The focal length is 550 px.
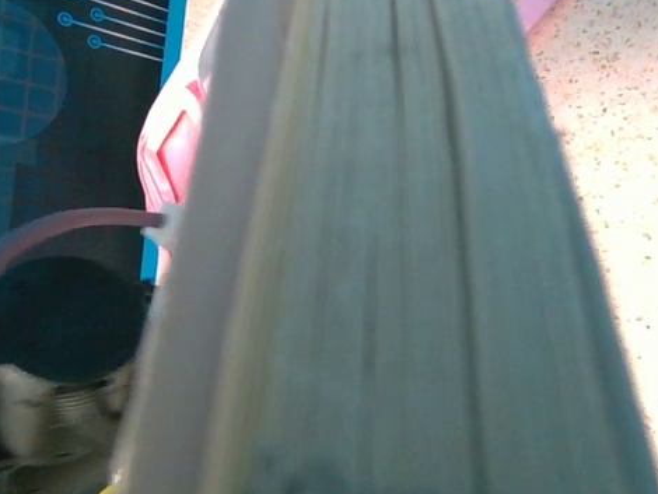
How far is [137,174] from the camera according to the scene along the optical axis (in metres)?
0.794

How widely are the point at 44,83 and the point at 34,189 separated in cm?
13.9

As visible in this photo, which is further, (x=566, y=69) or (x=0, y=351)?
(x=566, y=69)

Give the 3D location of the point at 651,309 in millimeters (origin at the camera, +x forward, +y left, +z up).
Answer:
(276, -164, -32)

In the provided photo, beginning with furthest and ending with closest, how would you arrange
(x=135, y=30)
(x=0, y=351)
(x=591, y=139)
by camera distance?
(x=135, y=30) > (x=591, y=139) > (x=0, y=351)

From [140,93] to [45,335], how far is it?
66.8 centimetres

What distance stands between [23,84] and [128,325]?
0.621 metres

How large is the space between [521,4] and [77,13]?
0.612 metres

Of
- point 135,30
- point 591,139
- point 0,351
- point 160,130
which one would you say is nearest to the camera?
point 0,351

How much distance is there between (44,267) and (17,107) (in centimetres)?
58.6

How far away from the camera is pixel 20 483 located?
0.222 m

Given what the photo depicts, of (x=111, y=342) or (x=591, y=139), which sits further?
(x=591, y=139)

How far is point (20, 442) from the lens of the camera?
7.86 inches

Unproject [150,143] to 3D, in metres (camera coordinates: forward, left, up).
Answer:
(0.577, 0.189, 0.110)

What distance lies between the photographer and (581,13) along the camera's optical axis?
1.022 ft

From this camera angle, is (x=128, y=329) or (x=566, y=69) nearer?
(x=128, y=329)

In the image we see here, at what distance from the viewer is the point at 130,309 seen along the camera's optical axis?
0.212 metres

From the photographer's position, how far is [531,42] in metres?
0.335

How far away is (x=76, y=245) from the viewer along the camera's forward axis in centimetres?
75.2

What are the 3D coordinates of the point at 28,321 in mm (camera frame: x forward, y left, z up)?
(193, 106, -26)

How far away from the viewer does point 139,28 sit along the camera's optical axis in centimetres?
77.3

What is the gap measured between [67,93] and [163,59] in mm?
144

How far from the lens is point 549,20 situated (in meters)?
0.326
